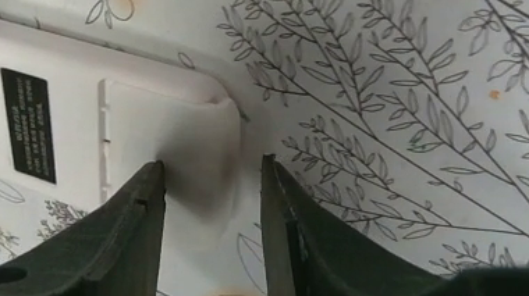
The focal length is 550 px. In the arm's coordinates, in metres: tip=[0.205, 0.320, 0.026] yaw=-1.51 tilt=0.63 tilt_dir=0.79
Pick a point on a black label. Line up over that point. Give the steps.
Black label: pixel (27, 97)
Where the gripper would land: (212, 173)
Gap right in the picture ~ -0.057 m
Gap up in the picture ~ 0.015 m
Picture right, in the arm's axes = (cos(yaw), sin(yaw)) = (cos(-1.51), sin(-1.51)) = (0.061, -0.998)
Picture up, in the arm's axes = (-sin(yaw), cos(yaw)) = (0.998, 0.061)
Move = gap right * picture right + gap up * picture up = -0.057 * (0.061, -0.998) + 0.015 * (0.998, 0.061) = (0.011, 0.058) m
New position = tip + move = (0.205, 0.320) + (0.011, 0.058) = (0.216, 0.378) m
Distance to move = sqrt(0.011**2 + 0.058**2) = 0.059 m
Lined up already (within 0.02 m)? 0.059 >= 0.02, so no
